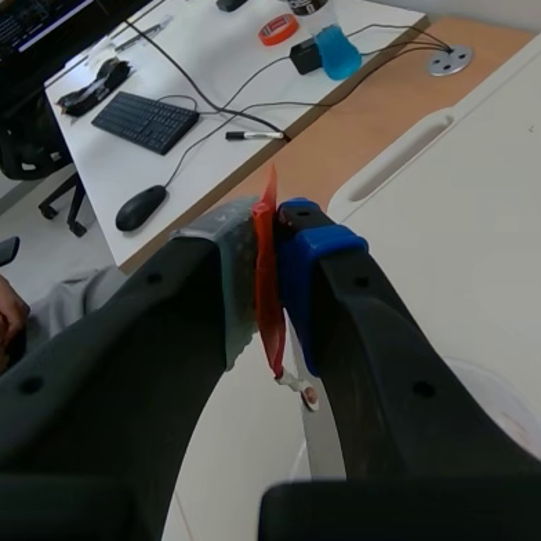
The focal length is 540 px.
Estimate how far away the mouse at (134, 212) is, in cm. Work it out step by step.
True span ≈ 10.2 cm
Opposite edges: (118, 229), (160, 187)
Span in the image = √((160 − 118)² + (229 − 187)²) = 59 px
Depth = focal length × true span / span in the image = 540 × 10.2 / 59 = 93.4 cm
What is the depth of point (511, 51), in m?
0.809
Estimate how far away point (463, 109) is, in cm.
41.9
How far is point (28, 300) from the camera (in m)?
2.402
